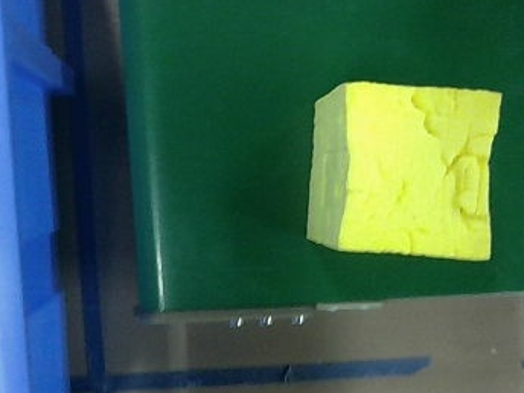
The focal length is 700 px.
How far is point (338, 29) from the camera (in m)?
0.30
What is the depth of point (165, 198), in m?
0.31
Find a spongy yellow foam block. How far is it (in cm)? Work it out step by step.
Location: (399, 169)
Edge pixels: (313, 163), (487, 176)
Size in pixels = sqrt((487 - 313)^2 + (176 - 163)^2) = 174 px
Physical size ≈ 7.0 cm
Distance from the camera = focal length * physical size / size in pixels = 700 * 7.0 / 174 = 28.2 cm
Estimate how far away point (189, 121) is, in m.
0.31
